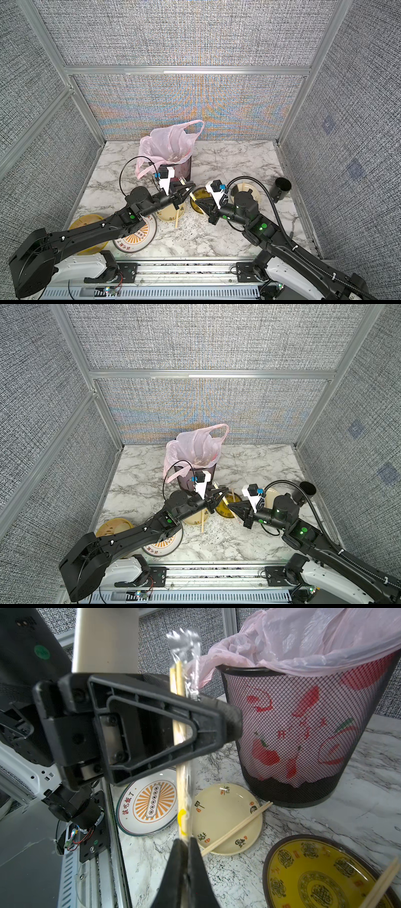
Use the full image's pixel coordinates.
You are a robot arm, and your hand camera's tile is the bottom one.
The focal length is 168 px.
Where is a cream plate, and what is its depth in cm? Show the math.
Pixel: (227, 816)
Endpoints: (232, 783), (232, 855)
Apparent size = 855 - 783 = 72 px
Actual size ≈ 14.5 cm
Depth = focal length × actual size / apparent size = 168 × 14.5 / 72 = 33.8 cm
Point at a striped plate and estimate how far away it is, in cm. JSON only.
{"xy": [149, 805], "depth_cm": 45.2}
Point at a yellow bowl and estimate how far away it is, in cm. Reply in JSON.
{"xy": [316, 880], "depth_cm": 24.9}
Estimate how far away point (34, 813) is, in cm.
58.6
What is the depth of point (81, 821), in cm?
42.5
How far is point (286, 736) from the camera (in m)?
0.241
